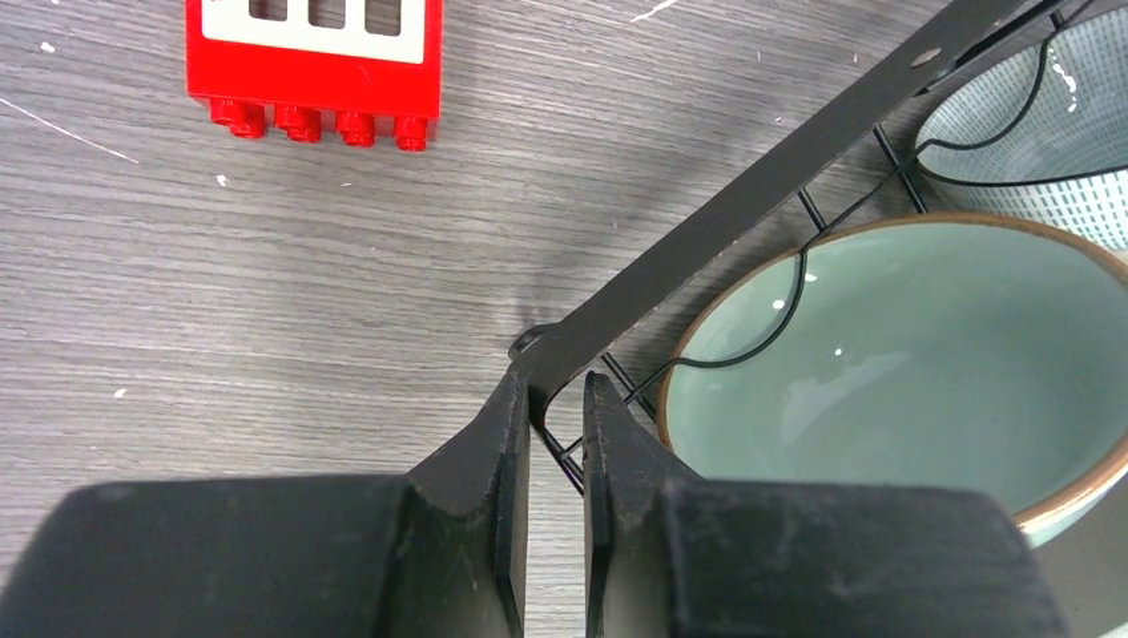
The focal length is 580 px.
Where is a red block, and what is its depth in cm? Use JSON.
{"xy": [311, 79], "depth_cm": 15.1}
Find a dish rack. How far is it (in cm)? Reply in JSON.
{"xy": [573, 339], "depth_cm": 14.7}
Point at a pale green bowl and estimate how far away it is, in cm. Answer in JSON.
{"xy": [1004, 293], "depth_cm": 16.8}
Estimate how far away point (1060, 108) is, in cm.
20.3
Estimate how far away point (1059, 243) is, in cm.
15.9
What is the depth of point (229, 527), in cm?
3.3
